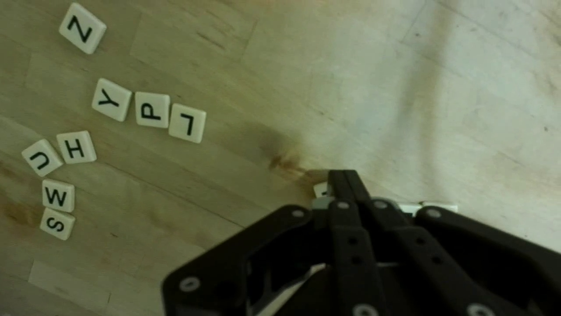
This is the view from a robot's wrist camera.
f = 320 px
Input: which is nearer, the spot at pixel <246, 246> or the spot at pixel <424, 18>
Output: spot at pixel <246, 246>
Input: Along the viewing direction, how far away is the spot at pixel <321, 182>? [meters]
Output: 0.189
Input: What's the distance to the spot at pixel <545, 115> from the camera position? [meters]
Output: 0.165
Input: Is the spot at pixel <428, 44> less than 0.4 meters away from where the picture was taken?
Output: yes
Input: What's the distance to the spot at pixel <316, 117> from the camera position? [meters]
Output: 0.177
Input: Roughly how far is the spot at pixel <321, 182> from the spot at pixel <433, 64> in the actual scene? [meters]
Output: 0.085
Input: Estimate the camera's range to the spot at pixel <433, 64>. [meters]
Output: 0.163
